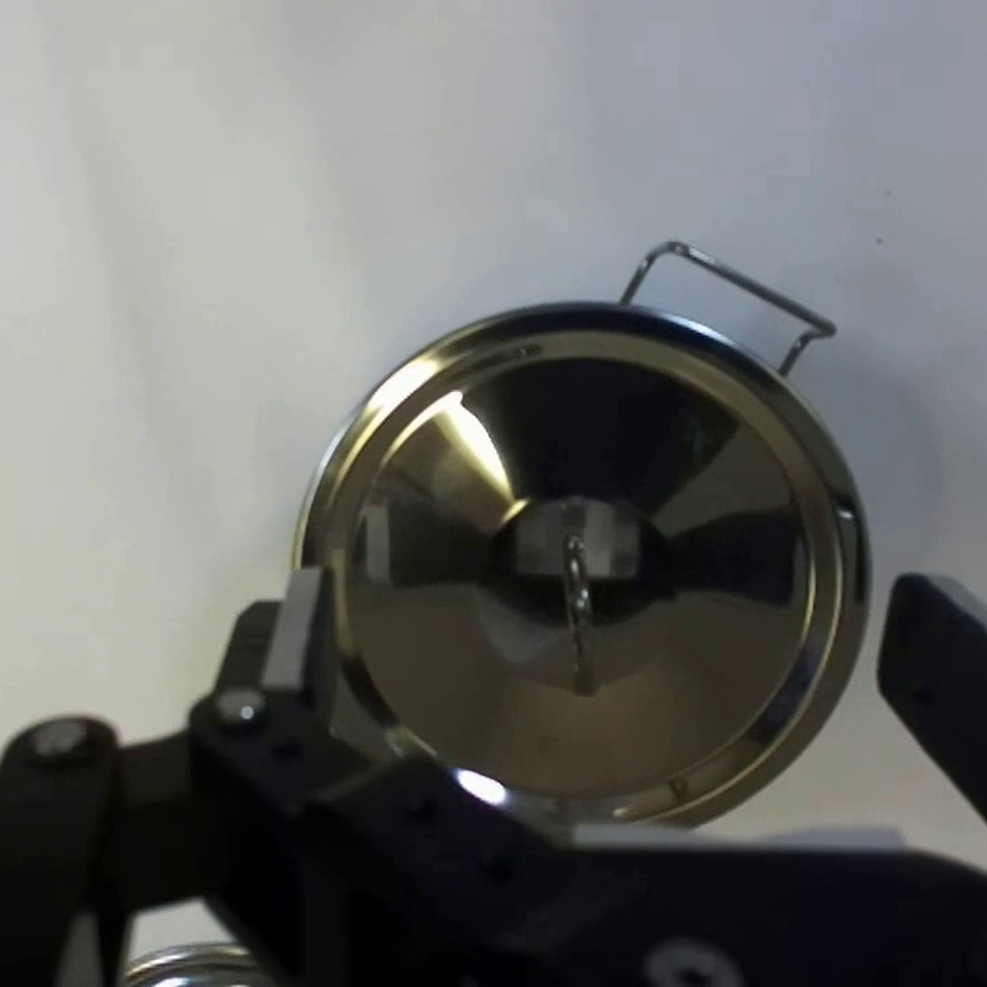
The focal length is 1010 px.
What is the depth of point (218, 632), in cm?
22.5
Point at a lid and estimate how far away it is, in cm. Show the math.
Position in the image: (583, 532)
Edge pixels: (326, 454), (851, 664)
Size in pixels = sqrt((851 - 326)^2 + (664 - 454)^2) = 565 px
Real size ≈ 9.7 cm
Distance = focal length * real size / size in pixels = 1010 * 9.7 / 565 = 17.3 cm
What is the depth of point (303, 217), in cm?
20.2
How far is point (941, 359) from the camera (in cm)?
19.8
